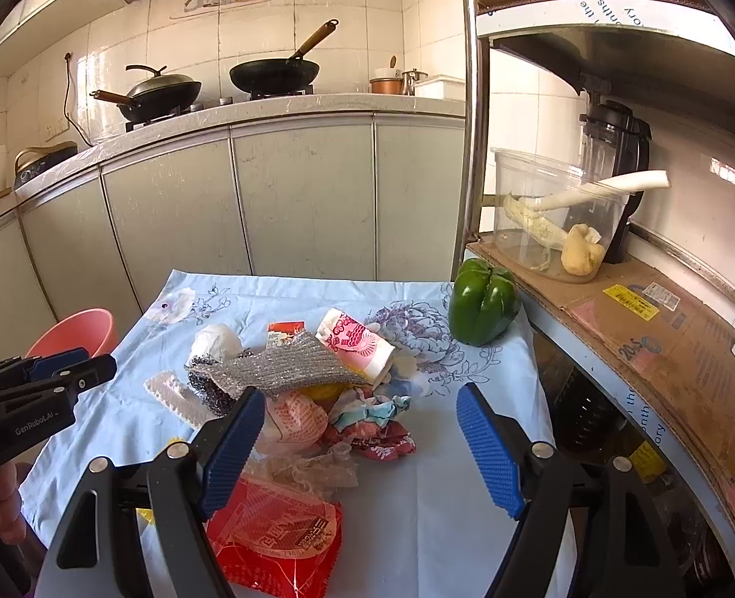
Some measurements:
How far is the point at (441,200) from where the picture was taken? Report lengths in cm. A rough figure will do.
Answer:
Depth: 97 cm.
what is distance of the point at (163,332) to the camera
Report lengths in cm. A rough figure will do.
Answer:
I'd estimate 34 cm.
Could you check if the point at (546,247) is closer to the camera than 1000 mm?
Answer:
yep
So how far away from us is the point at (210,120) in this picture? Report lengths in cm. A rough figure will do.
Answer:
60 cm, roughly.
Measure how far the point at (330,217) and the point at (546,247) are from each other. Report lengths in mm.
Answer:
Best guess: 619 mm.
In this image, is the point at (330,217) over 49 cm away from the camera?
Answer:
yep
